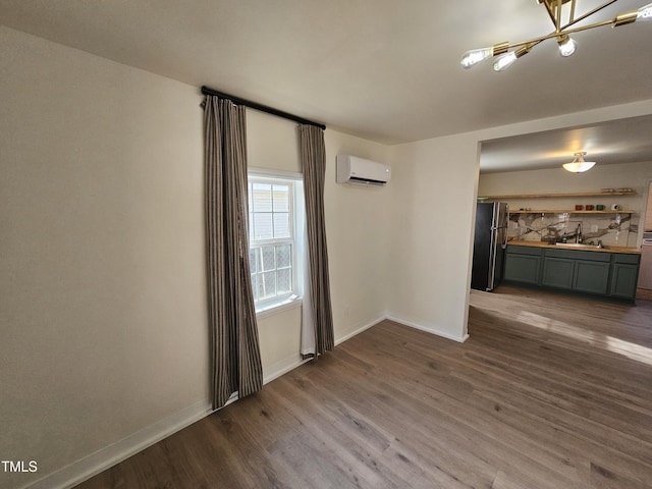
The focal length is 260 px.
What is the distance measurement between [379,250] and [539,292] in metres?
3.74

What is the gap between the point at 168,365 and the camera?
1829 millimetres

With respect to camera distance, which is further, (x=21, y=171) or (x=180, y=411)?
(x=180, y=411)

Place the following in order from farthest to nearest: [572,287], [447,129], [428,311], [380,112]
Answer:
[572,287], [428,311], [447,129], [380,112]

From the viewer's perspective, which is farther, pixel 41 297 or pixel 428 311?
pixel 428 311

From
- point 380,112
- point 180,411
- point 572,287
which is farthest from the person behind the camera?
point 572,287

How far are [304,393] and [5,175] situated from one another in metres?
2.34

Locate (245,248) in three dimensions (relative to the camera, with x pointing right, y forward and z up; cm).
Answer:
(-63, 204, -3)

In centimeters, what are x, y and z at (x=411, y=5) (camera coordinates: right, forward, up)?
(36, 110, 100)

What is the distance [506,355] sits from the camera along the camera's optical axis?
2842 mm

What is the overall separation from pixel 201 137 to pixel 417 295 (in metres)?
3.08

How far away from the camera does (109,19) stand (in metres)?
1.18

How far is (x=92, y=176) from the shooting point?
4.90ft

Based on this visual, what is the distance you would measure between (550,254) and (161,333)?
6.33 meters

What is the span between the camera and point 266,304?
250 centimetres

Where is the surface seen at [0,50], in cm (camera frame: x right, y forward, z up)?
(-153, 123, 91)

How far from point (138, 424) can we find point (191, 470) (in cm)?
48

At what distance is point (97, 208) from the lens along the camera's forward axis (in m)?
1.52

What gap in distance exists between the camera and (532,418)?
1.98 m

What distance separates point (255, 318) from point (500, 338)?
297 centimetres

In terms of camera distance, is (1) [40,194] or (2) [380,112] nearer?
(1) [40,194]

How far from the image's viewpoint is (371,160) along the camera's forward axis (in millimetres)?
3227

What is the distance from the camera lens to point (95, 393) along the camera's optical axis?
156cm
